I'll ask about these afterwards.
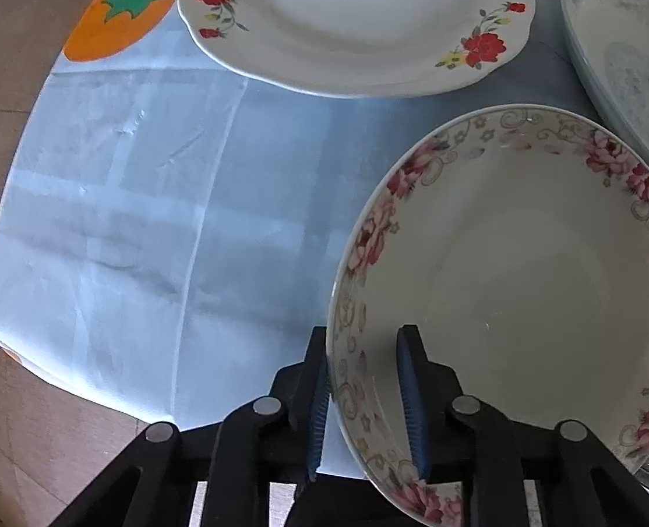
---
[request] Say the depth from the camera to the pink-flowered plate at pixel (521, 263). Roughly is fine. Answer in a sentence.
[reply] Along the camera's viewing axis, the pink-flowered plate at pixel (521, 263) is 13 cm out.
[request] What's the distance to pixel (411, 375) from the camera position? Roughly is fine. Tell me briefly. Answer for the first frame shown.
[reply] Pixel (411, 375) has a depth from the camera of 9 cm.
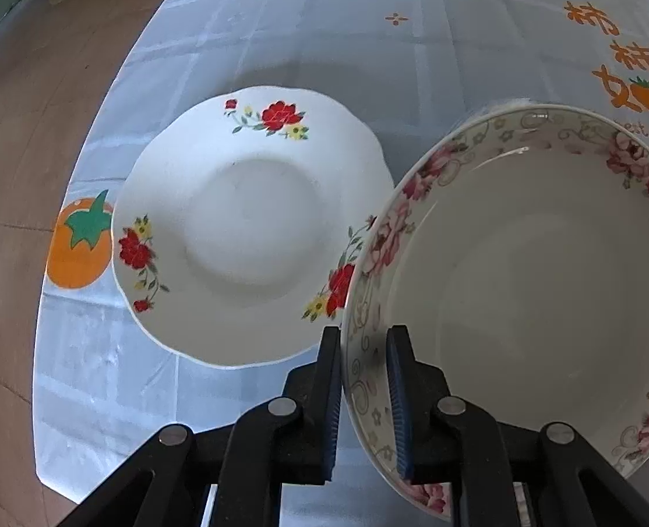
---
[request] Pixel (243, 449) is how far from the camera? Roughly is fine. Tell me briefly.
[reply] The depth of pixel (243, 449) is 7 cm.
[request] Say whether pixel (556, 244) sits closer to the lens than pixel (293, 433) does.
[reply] No
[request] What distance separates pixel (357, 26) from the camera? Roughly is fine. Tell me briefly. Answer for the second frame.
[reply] Pixel (357, 26) lies at roughly 27 cm from the camera.
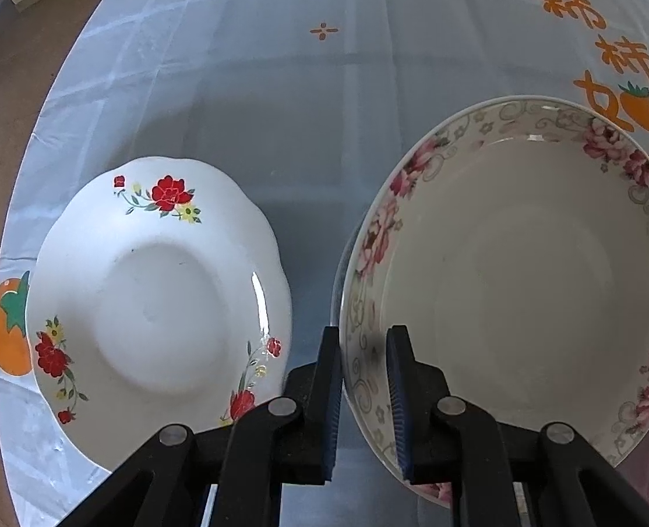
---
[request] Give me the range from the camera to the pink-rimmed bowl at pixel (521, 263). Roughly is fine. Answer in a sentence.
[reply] From the look of it, the pink-rimmed bowl at pixel (521, 263) is 14 cm from the camera.
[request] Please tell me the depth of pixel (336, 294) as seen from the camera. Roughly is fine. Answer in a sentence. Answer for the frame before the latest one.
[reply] The estimated depth of pixel (336, 294) from the camera is 18 cm.
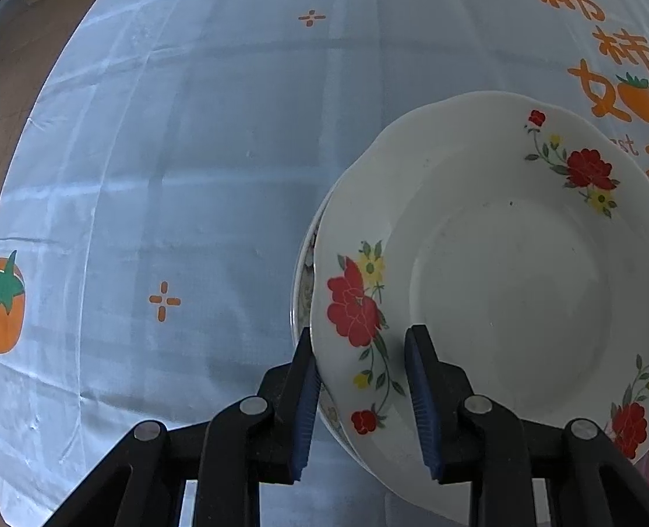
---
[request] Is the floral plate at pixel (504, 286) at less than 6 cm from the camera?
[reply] No
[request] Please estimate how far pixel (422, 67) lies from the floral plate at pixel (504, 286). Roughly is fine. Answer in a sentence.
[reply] Pixel (422, 67) and the floral plate at pixel (504, 286) are 15 cm apart.
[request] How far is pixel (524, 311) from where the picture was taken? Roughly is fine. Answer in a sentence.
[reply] From where the picture was taken, pixel (524, 311) is about 14 cm away.
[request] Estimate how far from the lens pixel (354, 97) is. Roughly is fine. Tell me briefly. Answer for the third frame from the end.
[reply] Pixel (354, 97) has a depth from the camera of 25 cm.
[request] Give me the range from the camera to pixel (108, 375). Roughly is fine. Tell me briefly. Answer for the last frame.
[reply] The picture puts pixel (108, 375) at a depth of 18 cm.
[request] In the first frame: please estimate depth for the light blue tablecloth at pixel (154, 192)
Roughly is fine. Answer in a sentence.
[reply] The picture puts the light blue tablecloth at pixel (154, 192) at a depth of 15 cm.
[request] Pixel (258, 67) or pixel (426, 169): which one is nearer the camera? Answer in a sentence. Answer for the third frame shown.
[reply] Measured from the camera, the closer of pixel (258, 67) and pixel (426, 169) is pixel (426, 169).
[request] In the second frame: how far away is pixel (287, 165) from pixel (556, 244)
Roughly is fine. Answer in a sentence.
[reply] The actual distance between pixel (556, 244) and pixel (287, 165) is close to 17 cm.
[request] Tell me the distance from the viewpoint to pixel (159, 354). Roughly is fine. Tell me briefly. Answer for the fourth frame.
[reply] Pixel (159, 354) lies at roughly 18 cm from the camera.
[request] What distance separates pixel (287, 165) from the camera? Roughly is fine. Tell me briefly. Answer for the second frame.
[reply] Pixel (287, 165) sits 23 cm from the camera.
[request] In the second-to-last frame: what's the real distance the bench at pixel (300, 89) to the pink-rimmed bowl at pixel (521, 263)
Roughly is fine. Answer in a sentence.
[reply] A straight line from the bench at pixel (300, 89) to the pink-rimmed bowl at pixel (521, 263) would be 17 cm long.
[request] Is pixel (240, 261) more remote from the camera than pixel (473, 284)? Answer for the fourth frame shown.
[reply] Yes
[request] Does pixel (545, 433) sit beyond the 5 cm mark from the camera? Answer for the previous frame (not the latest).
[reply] Yes
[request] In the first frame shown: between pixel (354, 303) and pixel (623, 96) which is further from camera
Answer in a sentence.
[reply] Out of pixel (354, 303) and pixel (623, 96), the one further from the camera is pixel (623, 96).
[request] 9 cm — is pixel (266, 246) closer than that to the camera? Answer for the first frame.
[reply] No
